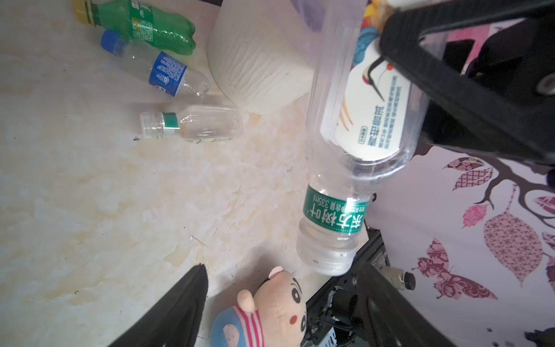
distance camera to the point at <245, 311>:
318 mm
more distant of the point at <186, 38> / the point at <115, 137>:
The point at <186, 38>
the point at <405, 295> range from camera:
671 mm
